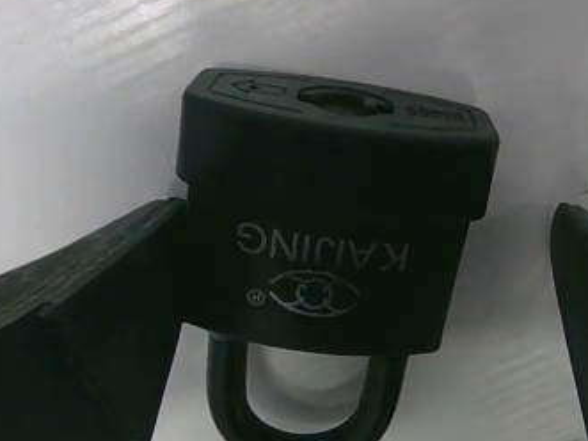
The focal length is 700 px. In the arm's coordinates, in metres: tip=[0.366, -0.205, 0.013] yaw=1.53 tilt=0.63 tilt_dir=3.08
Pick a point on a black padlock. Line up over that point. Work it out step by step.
Black padlock: at (336, 192)
Going straight down, the gripper lands at: (371, 212)
Error right in the image ≈ -0.006 m
Error up in the image ≈ 0.014 m
Image right, in the arm's axes = (cos(yaw), sin(yaw)) = (cos(1.53), sin(1.53)) = (0.041, 0.999)
Image up, in the arm's axes = (-sin(yaw), cos(yaw)) = (-0.999, 0.041)
Move = error right × image right + error up × image up = -0.006 × (0.041, 0.999) + 0.014 × (-0.999, 0.041) = (-0.014, -0.005) m
Goal = tip + move = (0.366, -0.205) + (-0.014, -0.005) = (0.352, -0.210) m
Length of the move = √((-0.014)² + (-0.005)²) = 0.015 m
Lined up before moving (within 0.02 m)? 0.015 < 0.02, so yes
